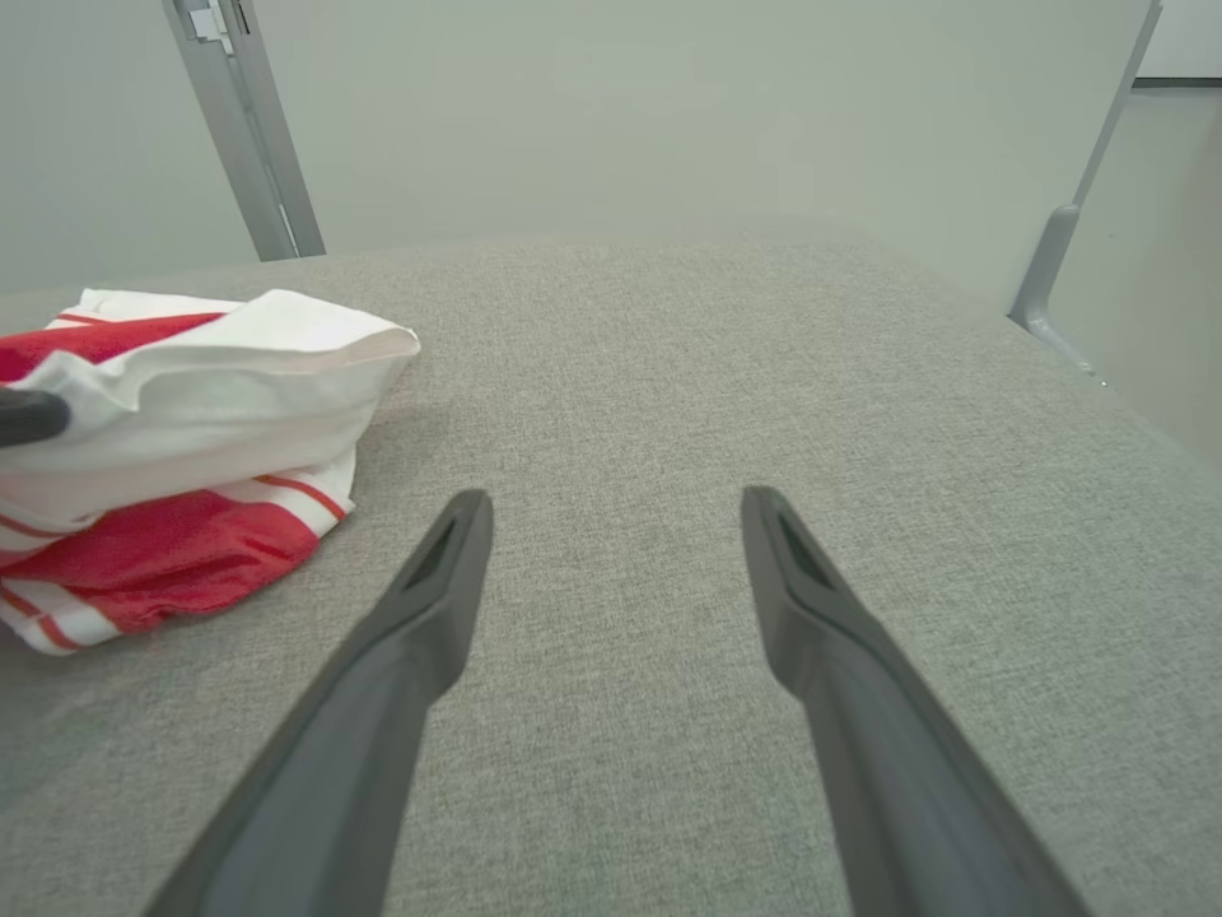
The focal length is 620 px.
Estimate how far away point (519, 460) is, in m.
0.24
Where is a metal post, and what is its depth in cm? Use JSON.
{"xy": [246, 129], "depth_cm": 61.7}
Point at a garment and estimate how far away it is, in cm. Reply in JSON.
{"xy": [200, 368], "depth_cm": 17.1}
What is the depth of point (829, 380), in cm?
27.8
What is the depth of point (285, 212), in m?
0.68
